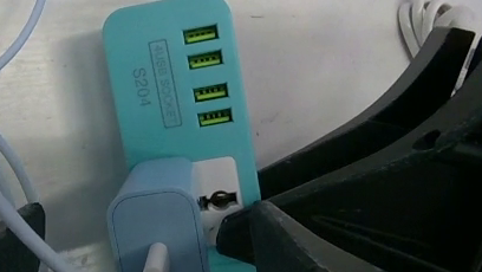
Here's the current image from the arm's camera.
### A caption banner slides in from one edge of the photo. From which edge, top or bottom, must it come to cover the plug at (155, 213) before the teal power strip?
bottom

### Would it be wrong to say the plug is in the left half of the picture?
no

